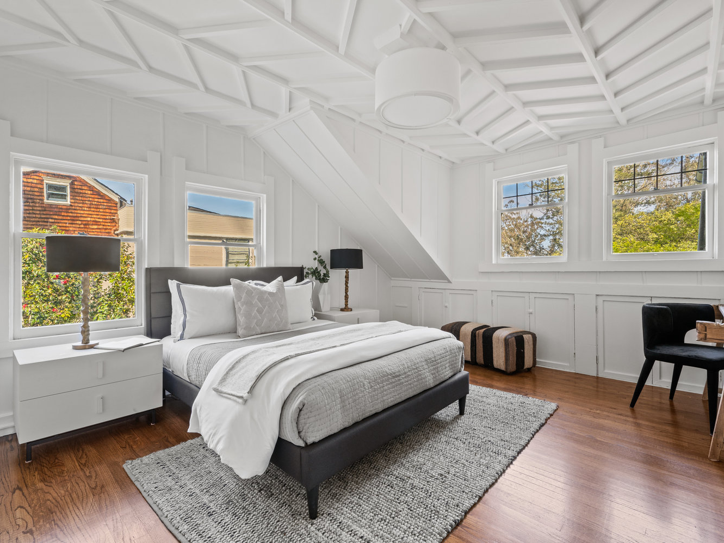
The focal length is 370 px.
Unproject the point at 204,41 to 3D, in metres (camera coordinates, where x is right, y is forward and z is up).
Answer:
(-0.98, 2.32, 1.44)

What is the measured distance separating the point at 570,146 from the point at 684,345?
2154 millimetres

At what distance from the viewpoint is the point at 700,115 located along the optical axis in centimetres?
315

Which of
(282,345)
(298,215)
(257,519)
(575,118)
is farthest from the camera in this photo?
(298,215)

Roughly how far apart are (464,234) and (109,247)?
379 centimetres

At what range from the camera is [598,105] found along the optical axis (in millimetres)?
3157

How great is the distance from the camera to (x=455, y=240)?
4856mm

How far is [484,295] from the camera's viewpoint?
14.9 feet

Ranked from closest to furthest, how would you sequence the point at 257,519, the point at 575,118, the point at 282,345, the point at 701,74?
1. the point at 257,519
2. the point at 282,345
3. the point at 701,74
4. the point at 575,118

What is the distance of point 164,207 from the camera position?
10.6ft

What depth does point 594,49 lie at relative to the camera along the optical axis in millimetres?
2374

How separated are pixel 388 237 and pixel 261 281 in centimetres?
162

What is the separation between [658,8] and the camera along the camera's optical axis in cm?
196

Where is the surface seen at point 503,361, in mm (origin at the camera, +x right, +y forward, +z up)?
(1448, 3757, -912)

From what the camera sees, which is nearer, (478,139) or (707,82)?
(707,82)

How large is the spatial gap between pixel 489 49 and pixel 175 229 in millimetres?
2848

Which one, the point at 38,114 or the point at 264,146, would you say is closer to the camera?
the point at 38,114

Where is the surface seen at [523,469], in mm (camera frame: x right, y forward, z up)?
(896, 2050, -1102)

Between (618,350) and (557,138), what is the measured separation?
221 cm

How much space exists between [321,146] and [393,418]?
2565 mm

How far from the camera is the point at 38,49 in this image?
2.32 metres

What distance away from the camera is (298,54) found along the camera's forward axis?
241 cm

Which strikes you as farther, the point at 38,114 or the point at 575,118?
the point at 575,118
